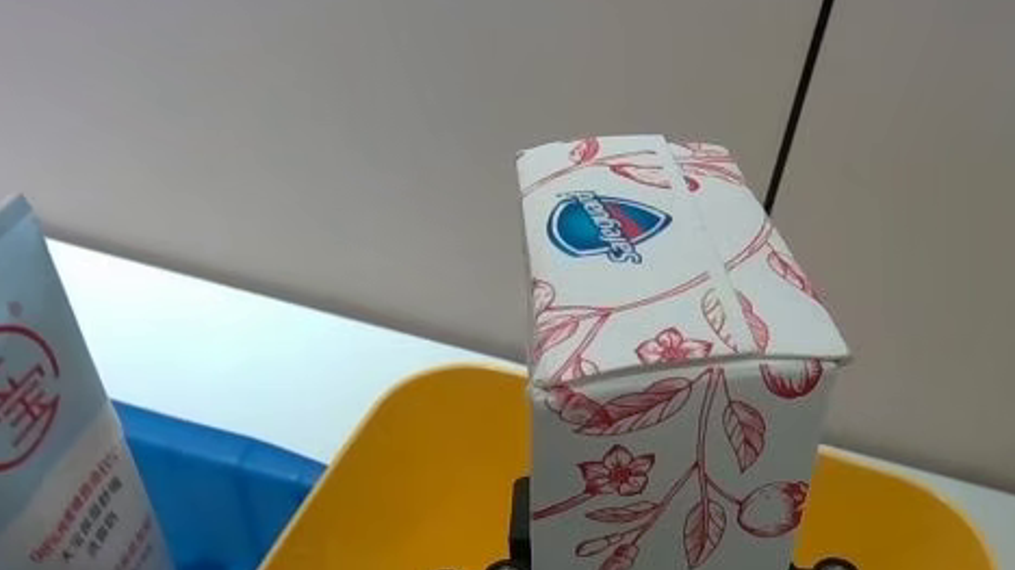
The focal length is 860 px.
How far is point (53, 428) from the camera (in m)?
0.23
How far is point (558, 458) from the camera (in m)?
0.10
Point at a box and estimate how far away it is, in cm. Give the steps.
Location: (658, 412)
Edges: (534, 413), (827, 402)
Size in the image = sqrt((827 - 534)**2 + (413 - 402)**2) = 293 px
Actual size ~ 3.3 cm
Depth = focal length * actual size / size in the image = 860 * 3.3 / 293 = 9.7 cm
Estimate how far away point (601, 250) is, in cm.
11.5
